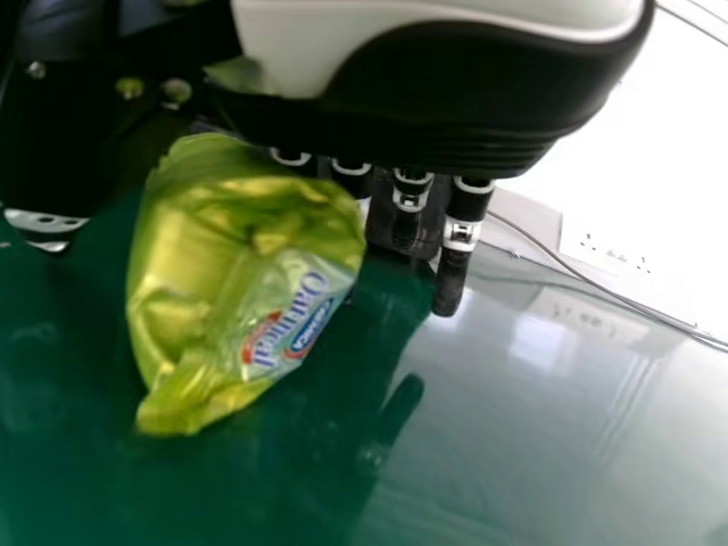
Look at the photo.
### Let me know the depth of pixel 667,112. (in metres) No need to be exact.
0.57 m.

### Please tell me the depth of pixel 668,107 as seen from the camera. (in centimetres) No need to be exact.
57 cm.

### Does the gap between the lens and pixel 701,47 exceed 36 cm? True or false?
True.

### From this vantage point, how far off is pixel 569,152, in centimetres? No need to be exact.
59 cm.

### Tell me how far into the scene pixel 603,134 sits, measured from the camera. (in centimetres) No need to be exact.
58 cm.

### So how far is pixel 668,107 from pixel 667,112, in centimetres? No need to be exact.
1 cm.

